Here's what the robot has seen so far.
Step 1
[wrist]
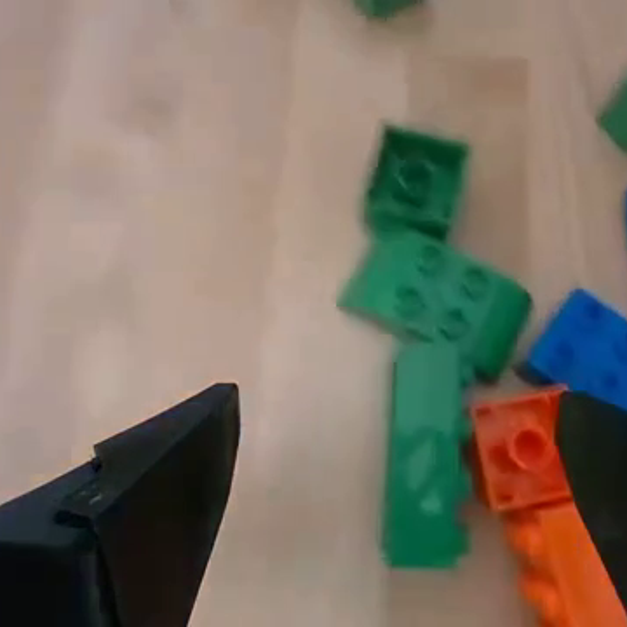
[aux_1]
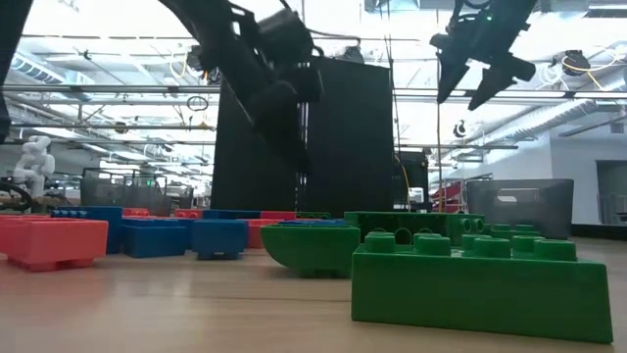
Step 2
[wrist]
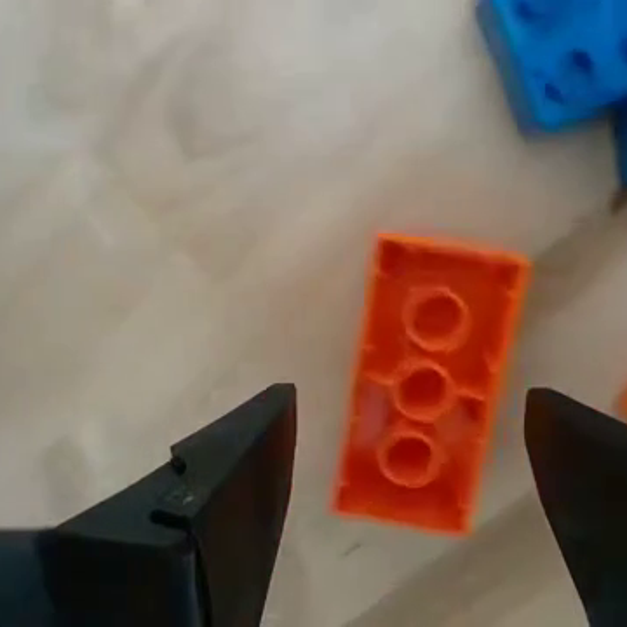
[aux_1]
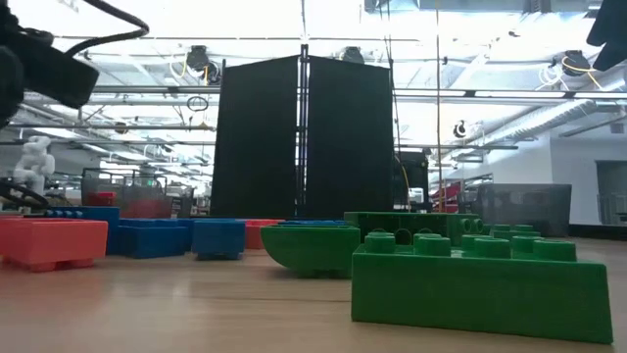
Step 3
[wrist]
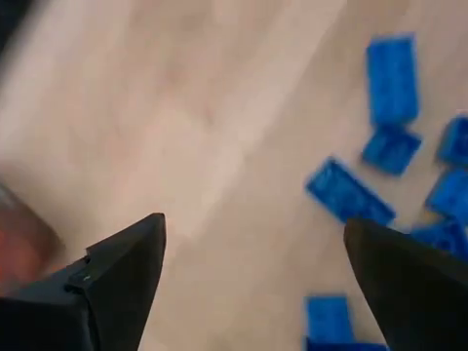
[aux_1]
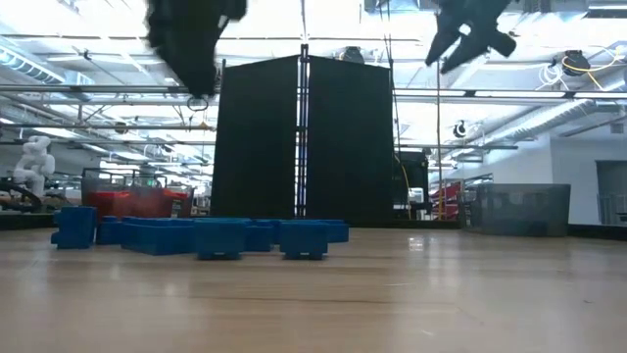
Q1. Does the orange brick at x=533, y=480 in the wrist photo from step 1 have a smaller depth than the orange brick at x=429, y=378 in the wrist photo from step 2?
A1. no

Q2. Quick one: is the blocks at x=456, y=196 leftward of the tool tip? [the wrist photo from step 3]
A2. no

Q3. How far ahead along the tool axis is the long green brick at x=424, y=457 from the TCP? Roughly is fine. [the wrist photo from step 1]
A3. 4 centimeters

